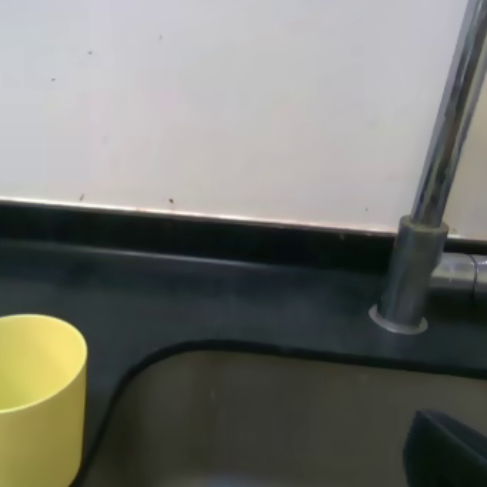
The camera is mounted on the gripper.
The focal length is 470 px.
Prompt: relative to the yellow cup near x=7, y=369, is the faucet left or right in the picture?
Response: right

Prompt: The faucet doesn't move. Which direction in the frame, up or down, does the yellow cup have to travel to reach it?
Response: up

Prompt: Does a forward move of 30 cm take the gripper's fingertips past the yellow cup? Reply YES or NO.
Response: YES

